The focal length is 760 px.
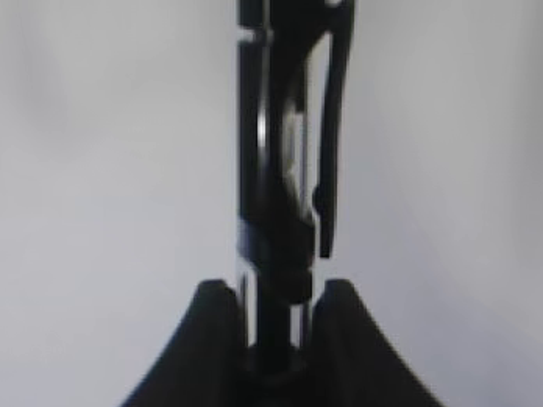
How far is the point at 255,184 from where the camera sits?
4.10 inches

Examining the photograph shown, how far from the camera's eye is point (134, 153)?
10.71 inches

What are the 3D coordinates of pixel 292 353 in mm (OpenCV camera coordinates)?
(3, 21, 111)

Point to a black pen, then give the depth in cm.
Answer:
(289, 95), 10.0 cm

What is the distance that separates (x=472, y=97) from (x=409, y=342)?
87 mm

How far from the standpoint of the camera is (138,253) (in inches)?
11.04

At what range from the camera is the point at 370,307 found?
0.270 meters

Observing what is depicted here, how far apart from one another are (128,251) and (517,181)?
13.8 cm

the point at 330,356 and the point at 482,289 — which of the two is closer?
the point at 330,356

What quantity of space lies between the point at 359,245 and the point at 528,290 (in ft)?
0.189

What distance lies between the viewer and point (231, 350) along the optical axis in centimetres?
9.7

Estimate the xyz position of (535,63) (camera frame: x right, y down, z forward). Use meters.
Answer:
(0.085, -0.045, 0.243)

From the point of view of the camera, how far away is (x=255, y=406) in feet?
0.353

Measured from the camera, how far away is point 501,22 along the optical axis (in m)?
0.242

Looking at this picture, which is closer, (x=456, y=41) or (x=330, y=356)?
(x=330, y=356)

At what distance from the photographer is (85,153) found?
0.275 metres

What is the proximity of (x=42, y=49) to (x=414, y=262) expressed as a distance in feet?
0.492
